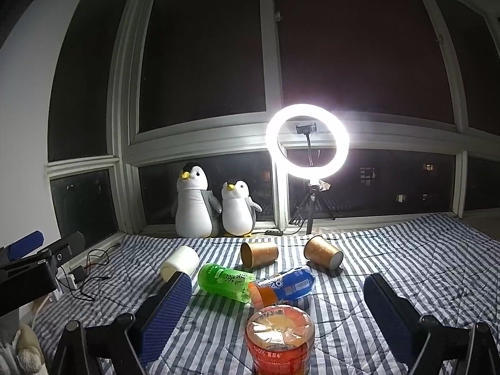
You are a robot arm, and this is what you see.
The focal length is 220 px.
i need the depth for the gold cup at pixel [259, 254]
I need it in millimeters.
It's about 542 mm away.
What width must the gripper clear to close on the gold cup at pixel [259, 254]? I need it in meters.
Somewhere near 0.068 m.
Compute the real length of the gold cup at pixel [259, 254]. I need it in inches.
Roughly 4.2 in at its longest.
